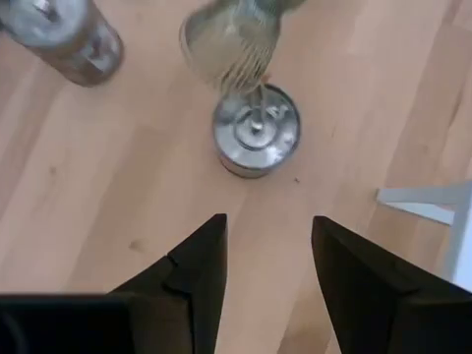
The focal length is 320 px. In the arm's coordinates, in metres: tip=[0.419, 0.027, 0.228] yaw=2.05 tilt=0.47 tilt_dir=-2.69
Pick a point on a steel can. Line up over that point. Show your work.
Steel can: pixel (60, 28)
Going straight down, the gripper lands at: (249, 218)
Offset right in the picture ≈ -0.163 m
Offset up in the picture ≈ 0.159 m
Picture right, in the arm's axes = (cos(yaw), sin(yaw)) = (cos(2.05), sin(2.05)) = (-0.461, 0.887)
Picture up, in the arm's axes = (-sin(yaw), cos(yaw)) = (-0.887, -0.461)
Move = offset right * picture right + offset up * picture up = -0.163 * (-0.461, 0.887) + 0.159 * (-0.887, -0.461) = (-0.066, -0.218) m
Goal = tip + move = (0.419, 0.027) + (-0.066, -0.218) = (0.353, -0.191) m
Length of the move = sqrt((-0.066)^2 + (-0.218)^2) = 0.228 m
Lined up before moving (within 0.02 m)? 0.228 >= 0.02, so no
